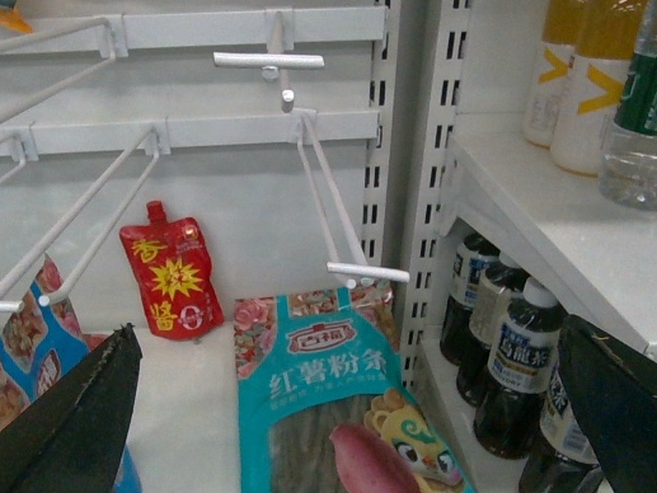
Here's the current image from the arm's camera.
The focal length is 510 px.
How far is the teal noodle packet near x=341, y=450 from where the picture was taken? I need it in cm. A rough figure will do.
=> 44 centimetres.
